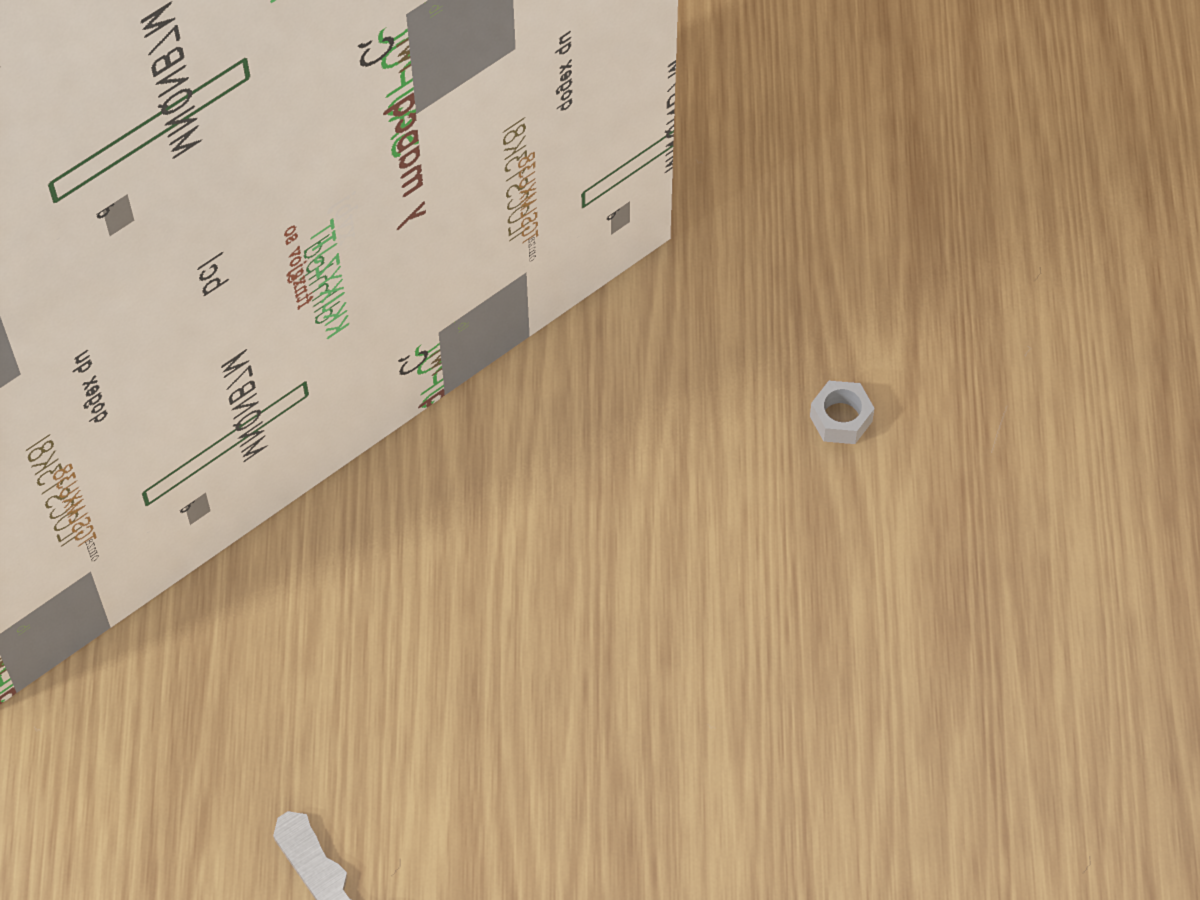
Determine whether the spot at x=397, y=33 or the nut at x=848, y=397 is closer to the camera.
The spot at x=397, y=33
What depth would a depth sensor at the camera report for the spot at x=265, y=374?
64.4 centimetres
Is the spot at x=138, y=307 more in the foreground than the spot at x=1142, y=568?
Yes
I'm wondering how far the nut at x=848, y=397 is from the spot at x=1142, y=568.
7.9 centimetres
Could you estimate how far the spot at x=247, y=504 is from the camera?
68.3 centimetres
